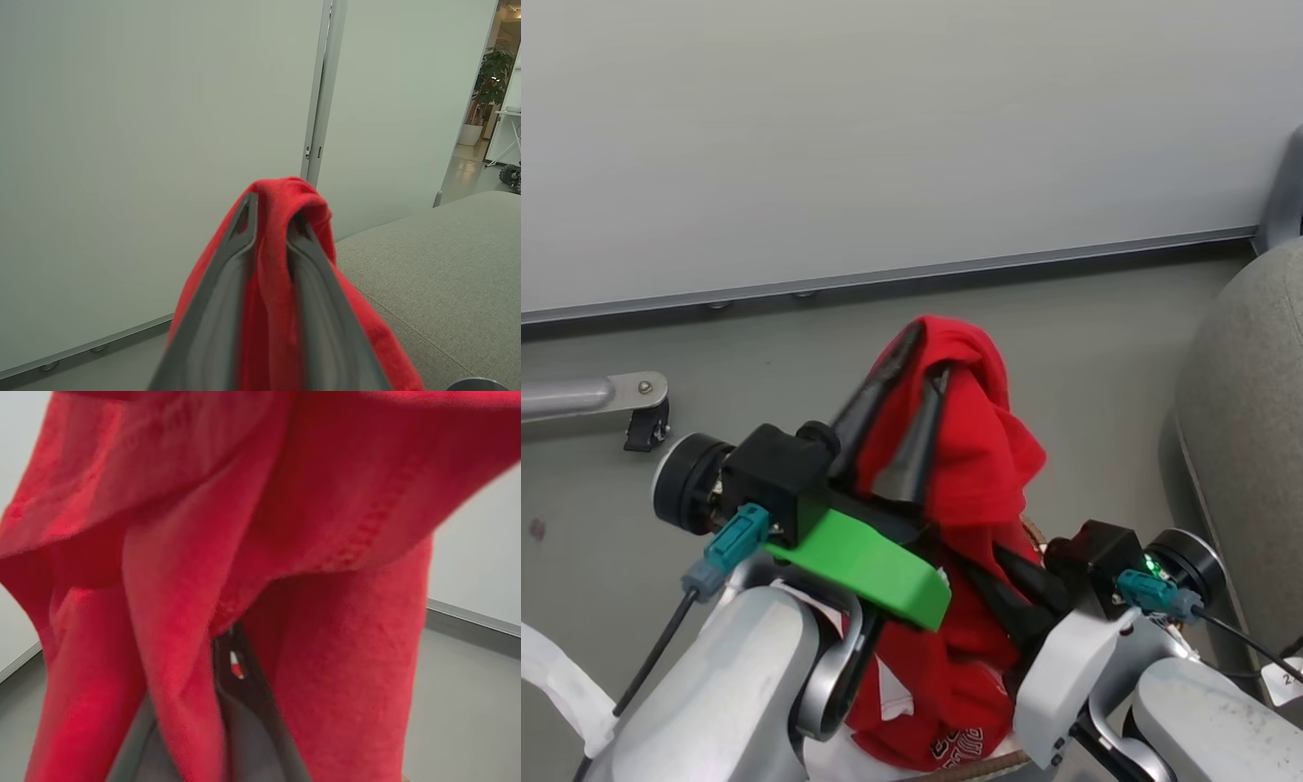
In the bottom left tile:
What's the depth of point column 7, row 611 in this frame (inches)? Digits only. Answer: 21.4
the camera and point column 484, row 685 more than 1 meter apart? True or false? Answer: false
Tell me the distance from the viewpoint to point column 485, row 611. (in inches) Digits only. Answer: 25.4
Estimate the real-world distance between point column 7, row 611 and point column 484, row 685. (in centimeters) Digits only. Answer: 72.0
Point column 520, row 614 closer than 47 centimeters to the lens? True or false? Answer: false
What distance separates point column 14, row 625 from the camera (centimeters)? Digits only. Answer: 56.3
